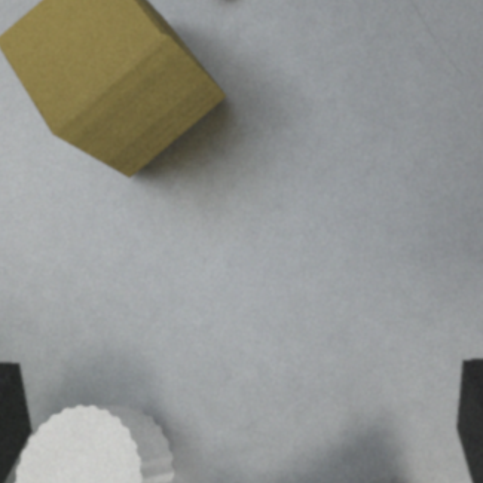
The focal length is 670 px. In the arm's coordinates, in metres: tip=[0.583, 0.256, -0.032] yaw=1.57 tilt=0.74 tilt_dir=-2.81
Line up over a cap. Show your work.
Cap: at (94, 470)
Going straight down, the gripper lands at: (318, 397)
Offset right in the picture ≈ -0.041 m
Offset up in the picture ≈ -0.013 m
Picture right, in the arm's axes = (cos(yaw), sin(yaw)) = (cos(1.57), sin(1.57)) = (0.001, 1.000)
Picture up, in the arm's axes = (-sin(yaw), cos(yaw)) = (-1.000, 0.001)
Move = offset right * picture right + offset up * picture up = -0.041 * (0.001, 1.000) + (-0.013) * (-1.000, 0.001) = (0.013, -0.041) m
Goal = tip + move = (0.583, 0.256) + (0.013, -0.041) = (0.596, 0.215) m
Distance to move = sqrt(0.013^2 + (-0.041)^2) = 0.043 m
Lined up before the move (within 0.02 m)? 0.043 >= 0.02, so no
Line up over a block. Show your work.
Block: at (107, 69)
Going straight down, the gripper lands at: (318, 397)
Offset right in the picture ≈ -0.034 m
Offset up in the picture ≈ 0.063 m
Picture right, in the arm's axes = (cos(yaw), sin(yaw)) = (cos(1.57), sin(1.57)) = (0.001, 1.000)
Picture up, in the arm's axes = (-sin(yaw), cos(yaw)) = (-1.000, 0.001)
Move = offset right * picture right + offset up * picture up = -0.034 * (0.001, 1.000) + 0.063 * (-1.000, 0.001) = (-0.063, -0.034) m
Goal = tip + move = (0.583, 0.256) + (-0.063, -0.034) = (0.520, 0.222) m
Distance to move = sqrt((-0.063)^2 + (-0.034)^2) = 0.072 m
Lined up before the move (within 0.02 m)? 0.072 >= 0.02, so no
